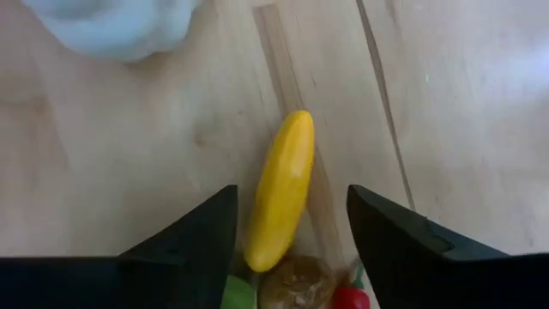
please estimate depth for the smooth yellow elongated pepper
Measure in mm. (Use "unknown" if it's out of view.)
100mm
